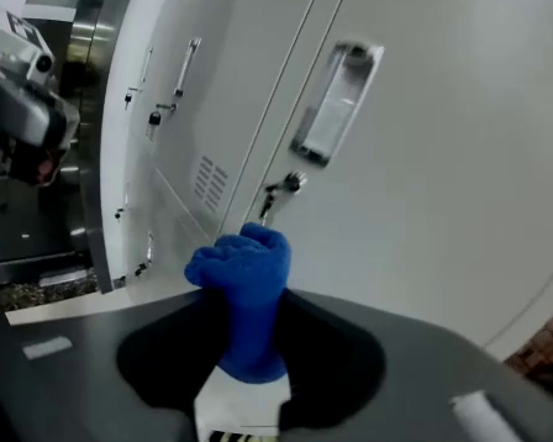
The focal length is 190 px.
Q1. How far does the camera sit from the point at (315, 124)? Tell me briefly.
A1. The camera depth at the point at (315, 124) is 14.8 centimeters.

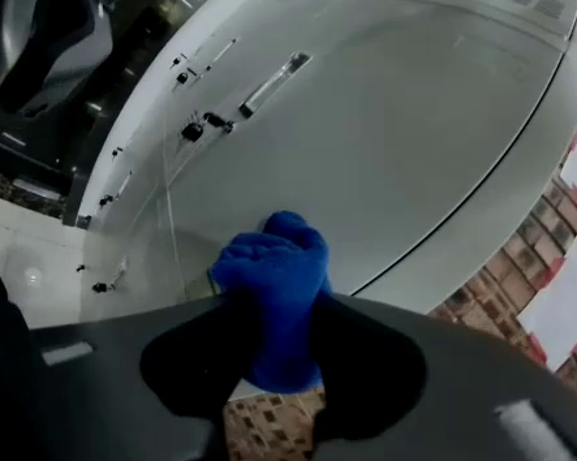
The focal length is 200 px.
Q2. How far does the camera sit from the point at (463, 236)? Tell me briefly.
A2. The camera depth at the point at (463, 236) is 8.4 centimeters.

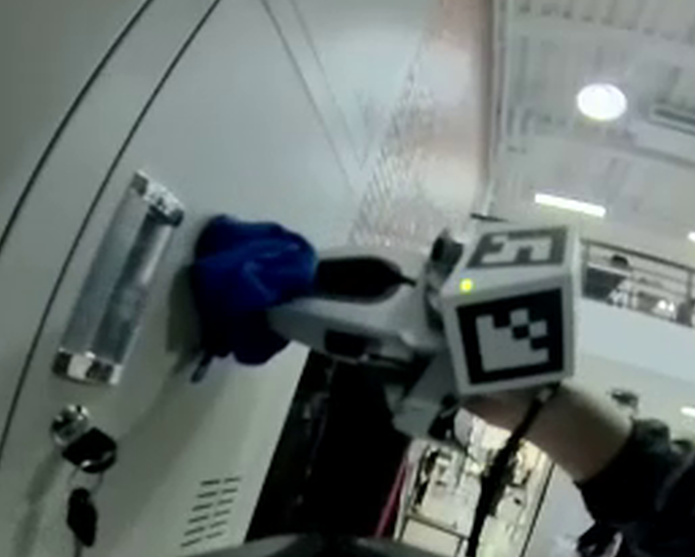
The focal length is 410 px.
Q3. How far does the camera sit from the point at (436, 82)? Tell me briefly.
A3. The camera depth at the point at (436, 82) is 212.7 centimeters.

